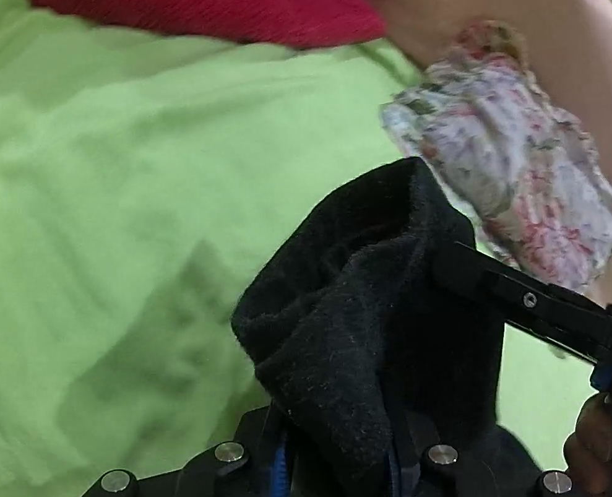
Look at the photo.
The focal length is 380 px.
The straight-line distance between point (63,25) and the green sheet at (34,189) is 5.2 inches.
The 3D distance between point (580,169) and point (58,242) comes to 24.6 inches.
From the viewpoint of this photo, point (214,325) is 6.4 inches away.
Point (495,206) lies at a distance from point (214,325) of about 17.1 inches.
